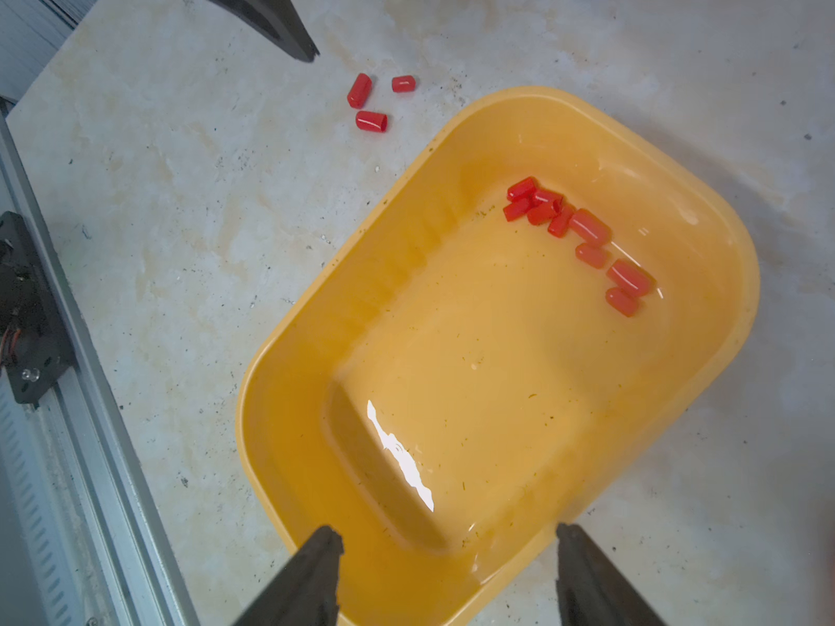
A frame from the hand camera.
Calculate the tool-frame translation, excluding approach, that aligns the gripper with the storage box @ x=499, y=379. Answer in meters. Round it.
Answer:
0.03 metres right, then 0.04 metres down.
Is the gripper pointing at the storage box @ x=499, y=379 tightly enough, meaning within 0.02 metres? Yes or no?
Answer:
No.
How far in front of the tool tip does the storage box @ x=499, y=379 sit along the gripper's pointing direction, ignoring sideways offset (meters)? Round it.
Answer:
0.12 metres.
